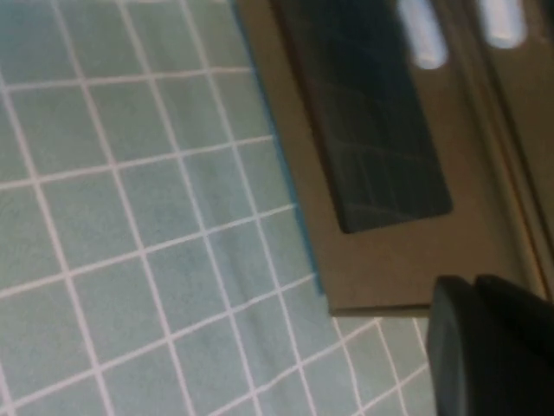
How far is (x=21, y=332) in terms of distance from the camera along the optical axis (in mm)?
236

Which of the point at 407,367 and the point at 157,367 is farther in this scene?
the point at 407,367

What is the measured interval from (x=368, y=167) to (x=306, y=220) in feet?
0.199

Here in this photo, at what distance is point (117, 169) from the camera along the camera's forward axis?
281 mm

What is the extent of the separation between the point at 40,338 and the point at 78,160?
0.089 meters

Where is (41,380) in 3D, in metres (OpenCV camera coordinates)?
(-0.103, 0.072, 0.237)

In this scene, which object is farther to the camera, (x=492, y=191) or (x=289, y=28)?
(x=289, y=28)

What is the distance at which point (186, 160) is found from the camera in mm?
308

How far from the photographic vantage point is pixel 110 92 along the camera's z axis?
0.288 m

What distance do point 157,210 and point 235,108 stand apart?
3.62 inches

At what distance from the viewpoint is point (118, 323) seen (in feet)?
0.867

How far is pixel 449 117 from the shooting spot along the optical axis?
0.252 m

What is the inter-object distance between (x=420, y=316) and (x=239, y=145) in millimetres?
152

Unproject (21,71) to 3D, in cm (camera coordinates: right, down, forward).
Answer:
(-12.3, -7.3, 26.1)

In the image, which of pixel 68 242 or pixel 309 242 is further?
pixel 309 242

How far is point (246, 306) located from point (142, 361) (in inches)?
2.82

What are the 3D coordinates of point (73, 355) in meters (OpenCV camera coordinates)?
(-0.092, 0.064, 0.248)

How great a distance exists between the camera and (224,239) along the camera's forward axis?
31.4 cm

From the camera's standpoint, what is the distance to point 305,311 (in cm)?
34.2

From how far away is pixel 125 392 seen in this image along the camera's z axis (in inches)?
10.23

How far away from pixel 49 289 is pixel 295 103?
0.184 m
